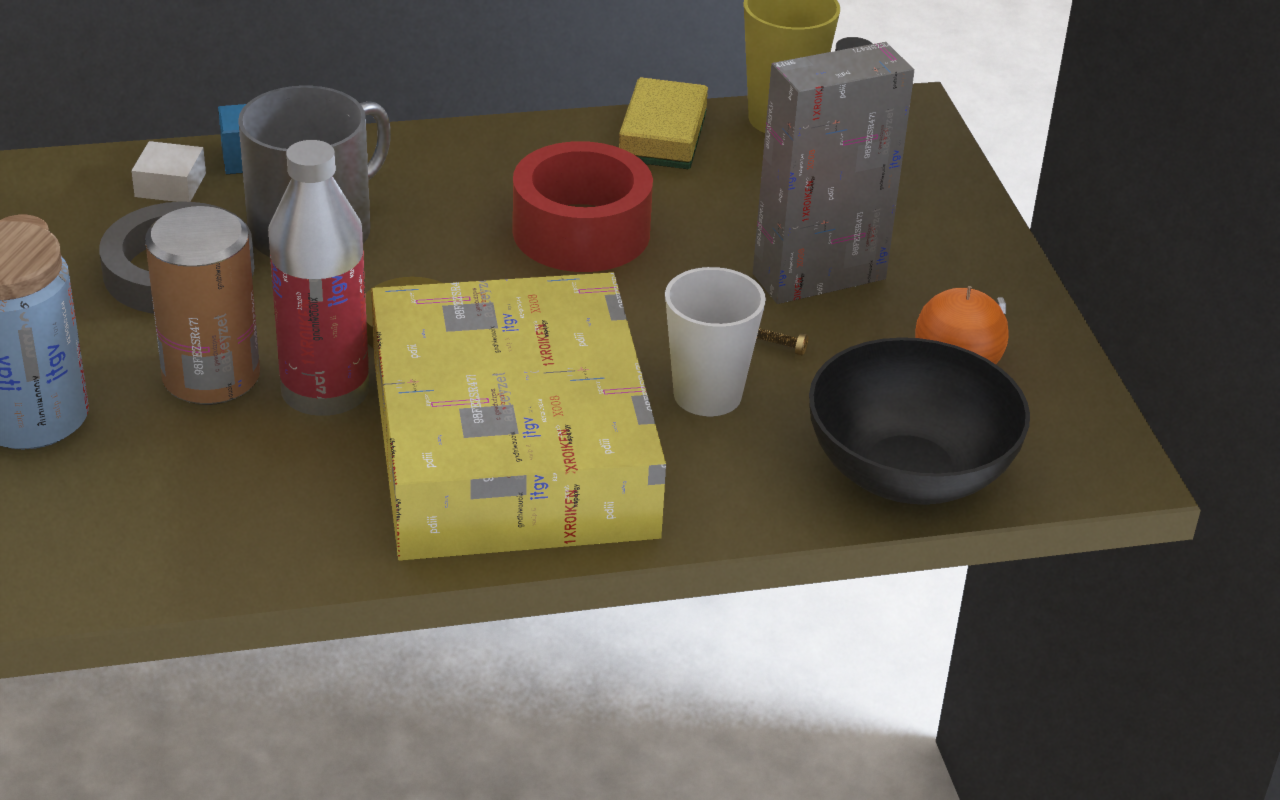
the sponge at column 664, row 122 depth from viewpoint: 6 ft
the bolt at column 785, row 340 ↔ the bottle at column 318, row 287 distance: 1 ft
